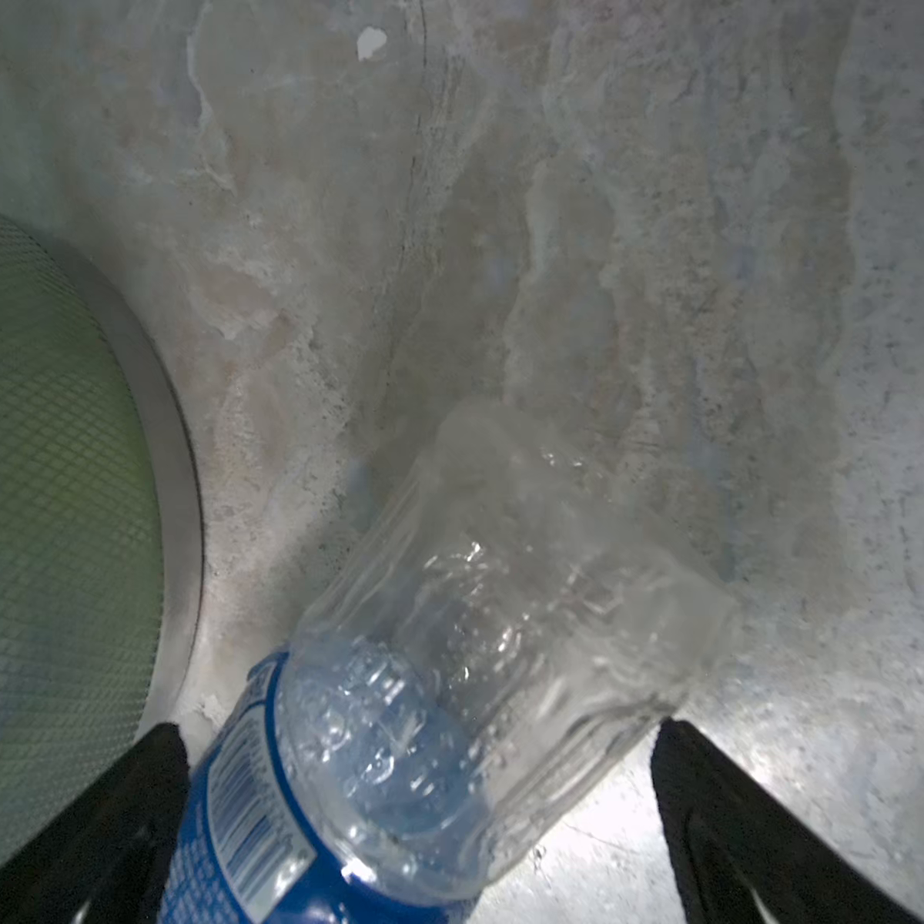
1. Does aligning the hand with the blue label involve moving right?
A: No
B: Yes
A
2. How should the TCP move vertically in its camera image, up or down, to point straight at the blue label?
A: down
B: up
A
